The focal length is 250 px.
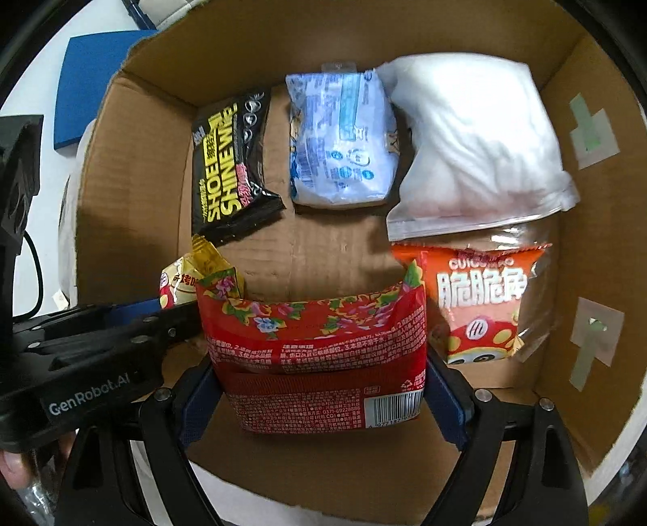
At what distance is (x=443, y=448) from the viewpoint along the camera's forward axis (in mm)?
93

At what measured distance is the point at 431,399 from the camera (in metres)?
0.084

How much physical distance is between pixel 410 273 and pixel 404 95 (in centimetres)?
9.8

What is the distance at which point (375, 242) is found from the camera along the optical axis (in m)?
0.160

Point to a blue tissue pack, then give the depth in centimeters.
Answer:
(344,141), 12.6 centimeters

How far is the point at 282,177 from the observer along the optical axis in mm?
171

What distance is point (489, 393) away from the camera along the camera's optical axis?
0.066m

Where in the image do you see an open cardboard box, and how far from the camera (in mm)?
(134, 170), 146 mm

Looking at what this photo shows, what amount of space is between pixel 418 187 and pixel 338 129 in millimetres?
57

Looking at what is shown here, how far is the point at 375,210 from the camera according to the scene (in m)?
0.159

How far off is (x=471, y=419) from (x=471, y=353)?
49mm

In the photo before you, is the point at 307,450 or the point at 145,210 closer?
the point at 307,450

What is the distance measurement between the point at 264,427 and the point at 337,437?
0.139 ft

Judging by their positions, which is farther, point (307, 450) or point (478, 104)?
point (307, 450)

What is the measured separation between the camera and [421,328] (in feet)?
0.268

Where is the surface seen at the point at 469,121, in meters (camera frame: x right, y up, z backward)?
(0.066, 0.068, -0.081)

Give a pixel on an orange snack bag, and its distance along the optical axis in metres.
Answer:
(481, 299), 0.093 metres

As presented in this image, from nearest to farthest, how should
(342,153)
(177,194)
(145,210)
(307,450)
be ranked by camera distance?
(307,450) < (342,153) < (145,210) < (177,194)

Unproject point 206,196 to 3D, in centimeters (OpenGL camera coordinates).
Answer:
(-8.6, 5.9, -16.7)

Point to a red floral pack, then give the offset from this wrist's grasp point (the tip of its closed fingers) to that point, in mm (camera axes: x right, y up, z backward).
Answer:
[319,356], offset (-2, 10, 50)

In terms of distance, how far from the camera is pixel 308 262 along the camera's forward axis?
0.173 m
